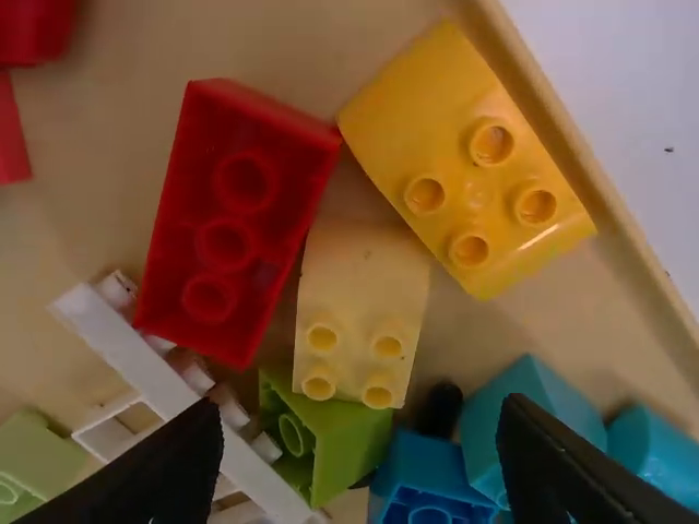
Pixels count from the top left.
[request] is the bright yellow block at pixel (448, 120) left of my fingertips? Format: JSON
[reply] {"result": false}
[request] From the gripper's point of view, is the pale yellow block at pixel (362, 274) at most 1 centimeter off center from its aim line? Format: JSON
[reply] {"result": false}
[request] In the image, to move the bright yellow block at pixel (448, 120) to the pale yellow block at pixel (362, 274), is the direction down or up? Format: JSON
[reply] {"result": "down"}
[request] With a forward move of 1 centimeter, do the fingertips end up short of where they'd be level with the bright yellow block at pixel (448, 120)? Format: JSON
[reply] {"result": true}
